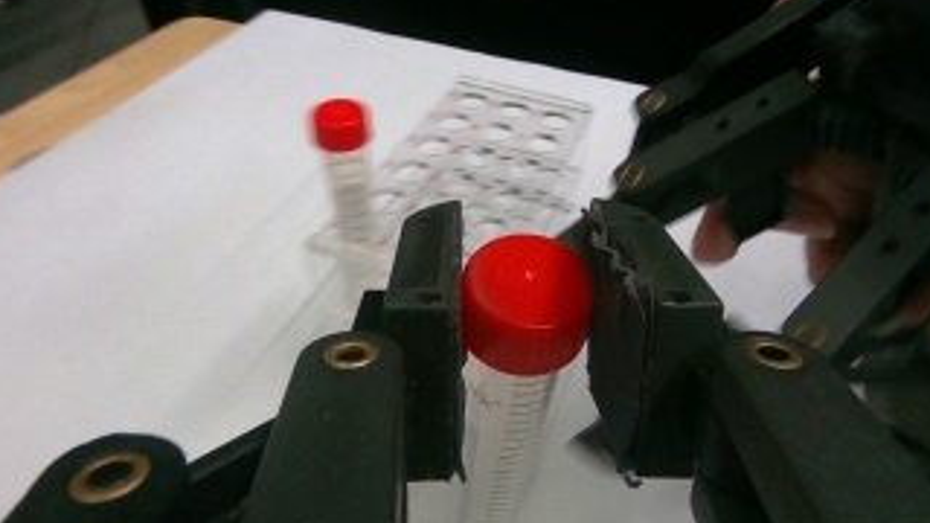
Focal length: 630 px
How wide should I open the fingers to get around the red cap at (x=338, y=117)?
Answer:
Roughly 18 mm
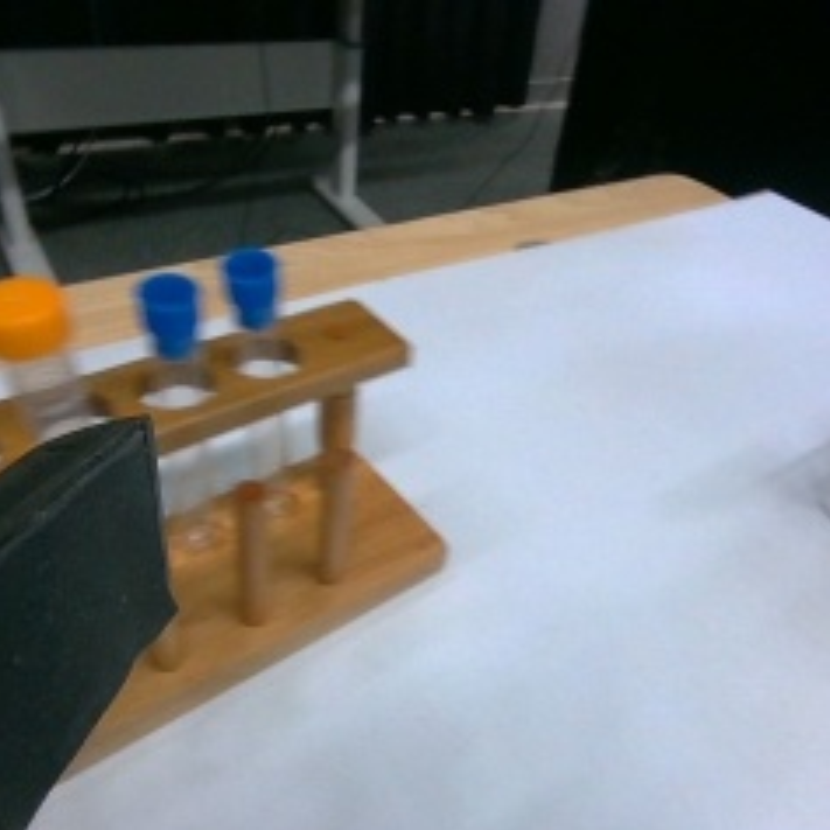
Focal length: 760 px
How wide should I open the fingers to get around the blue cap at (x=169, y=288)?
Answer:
Roughly 14 mm
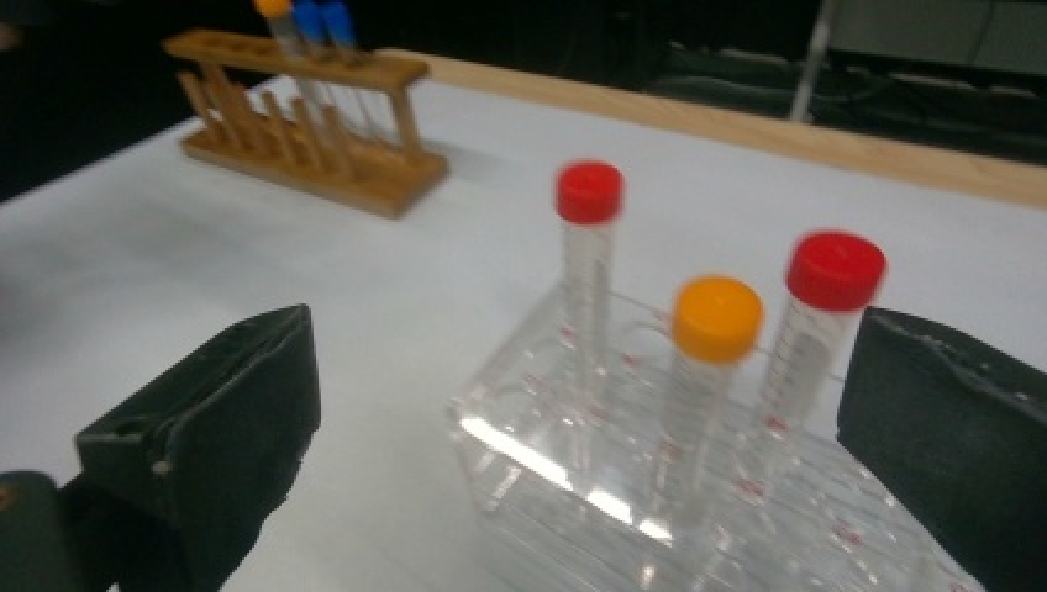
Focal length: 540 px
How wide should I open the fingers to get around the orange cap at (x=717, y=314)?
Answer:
Roughly 19 mm
